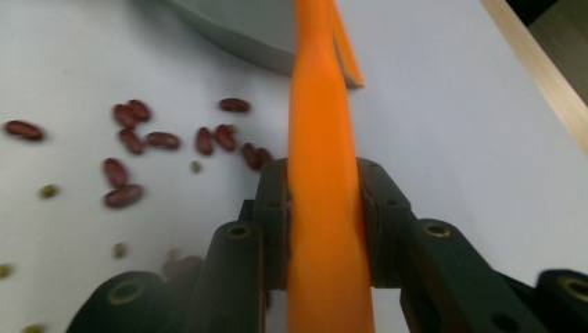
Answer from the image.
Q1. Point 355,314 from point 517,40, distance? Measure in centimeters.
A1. It comes to 41.4 cm.

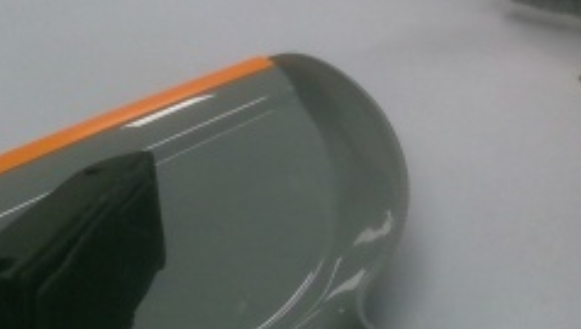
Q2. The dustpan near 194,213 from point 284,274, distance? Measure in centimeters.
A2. It comes to 4.3 cm.

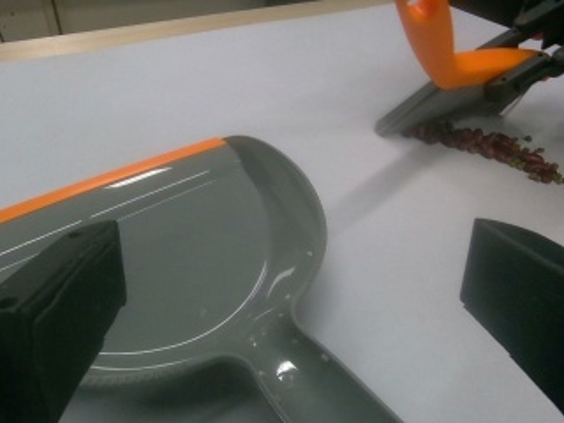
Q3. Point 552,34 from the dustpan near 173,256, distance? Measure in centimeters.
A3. It comes to 32.0 cm.

